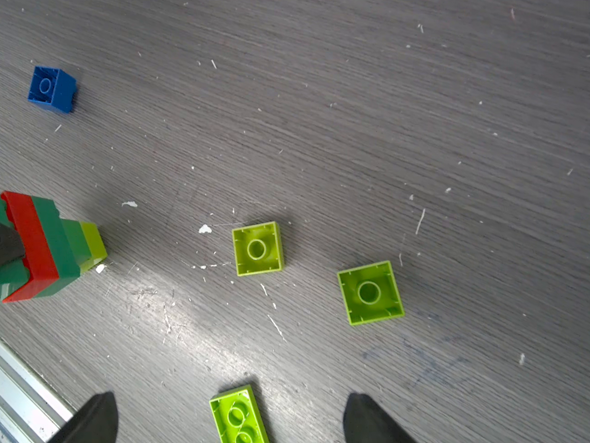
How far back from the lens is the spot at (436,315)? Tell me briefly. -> Depth: 216 mm.
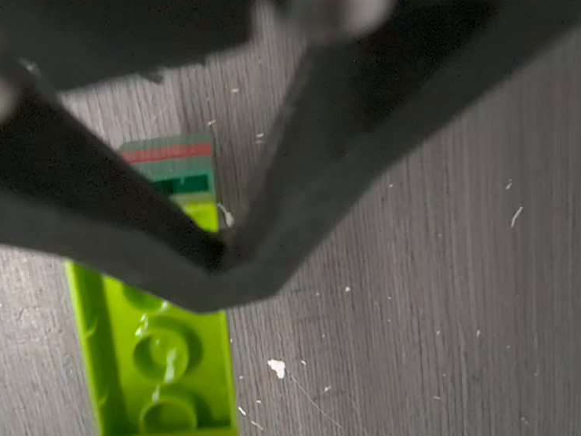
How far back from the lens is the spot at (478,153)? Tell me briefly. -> Depth: 252 mm.
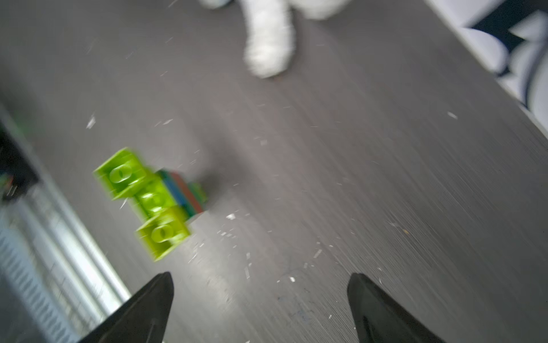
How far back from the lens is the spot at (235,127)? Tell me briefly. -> Depth: 329 mm.
